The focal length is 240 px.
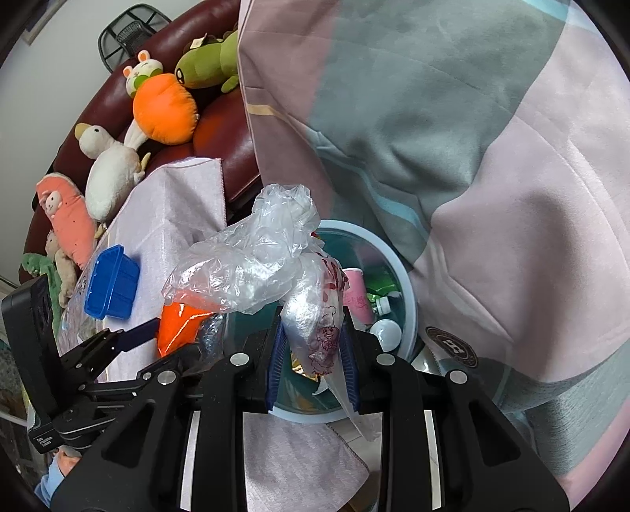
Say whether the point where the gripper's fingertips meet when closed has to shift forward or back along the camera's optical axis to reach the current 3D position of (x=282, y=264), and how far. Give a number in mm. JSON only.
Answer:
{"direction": "back", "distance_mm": 18}

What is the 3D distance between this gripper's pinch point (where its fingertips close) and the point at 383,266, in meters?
0.15

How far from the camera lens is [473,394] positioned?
53 millimetres

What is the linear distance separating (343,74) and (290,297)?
16.7 centimetres

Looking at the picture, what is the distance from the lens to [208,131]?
611 mm

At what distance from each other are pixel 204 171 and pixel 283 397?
1.605 feet

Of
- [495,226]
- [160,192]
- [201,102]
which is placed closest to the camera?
[495,226]

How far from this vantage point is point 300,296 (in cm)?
11.0

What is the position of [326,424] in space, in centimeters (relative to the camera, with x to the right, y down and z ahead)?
(1.8, 21.6, 25.0)

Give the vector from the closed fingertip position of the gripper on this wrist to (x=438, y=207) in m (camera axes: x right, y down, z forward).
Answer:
(0.080, -0.066, 0.009)

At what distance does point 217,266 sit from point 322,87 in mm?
169

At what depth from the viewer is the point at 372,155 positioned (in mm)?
164

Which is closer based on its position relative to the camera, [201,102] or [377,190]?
[377,190]

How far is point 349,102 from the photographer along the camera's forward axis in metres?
0.16

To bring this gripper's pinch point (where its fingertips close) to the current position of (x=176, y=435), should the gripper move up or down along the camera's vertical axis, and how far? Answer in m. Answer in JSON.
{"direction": "down", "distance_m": 0.018}

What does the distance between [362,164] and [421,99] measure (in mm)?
79

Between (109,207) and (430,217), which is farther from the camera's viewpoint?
(109,207)

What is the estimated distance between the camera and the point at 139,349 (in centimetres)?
25.5

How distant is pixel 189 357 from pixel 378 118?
21.2 centimetres

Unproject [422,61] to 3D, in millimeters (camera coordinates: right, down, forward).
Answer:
(65, -114, 98)

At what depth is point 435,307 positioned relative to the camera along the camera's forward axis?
190 millimetres

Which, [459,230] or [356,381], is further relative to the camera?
[459,230]

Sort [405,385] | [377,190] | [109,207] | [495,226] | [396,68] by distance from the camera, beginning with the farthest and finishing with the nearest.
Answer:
1. [109,207]
2. [377,190]
3. [396,68]
4. [495,226]
5. [405,385]

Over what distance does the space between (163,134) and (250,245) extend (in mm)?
835

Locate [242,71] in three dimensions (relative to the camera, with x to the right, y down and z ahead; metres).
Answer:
(-0.085, -0.221, 0.225)

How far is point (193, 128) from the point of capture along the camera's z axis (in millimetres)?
684

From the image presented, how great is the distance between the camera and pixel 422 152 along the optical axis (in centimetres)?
13.0
